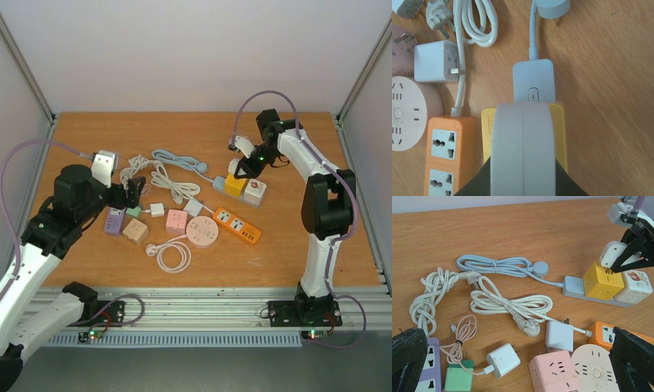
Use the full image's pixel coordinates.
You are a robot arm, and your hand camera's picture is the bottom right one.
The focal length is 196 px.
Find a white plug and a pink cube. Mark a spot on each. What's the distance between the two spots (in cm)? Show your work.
White plug: at (611, 254), depth ≈ 37.6 cm
Pink cube: at (553, 372), depth ≈ 29.9 cm
Offset in the image plane ≈ 22.7 cm
Depth offset = 37.6 - 29.9 = 7.7 cm
Total distance = √(offset in the image plane² + depth offset²) = √(22.7² + 7.7²) = 24.0 cm
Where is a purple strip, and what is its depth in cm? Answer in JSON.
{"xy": [428, 367], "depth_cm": 29.8}
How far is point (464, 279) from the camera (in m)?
0.441
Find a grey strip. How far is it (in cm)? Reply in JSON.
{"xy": [573, 286], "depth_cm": 45.0}
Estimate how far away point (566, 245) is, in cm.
57.3
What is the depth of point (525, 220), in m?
0.613
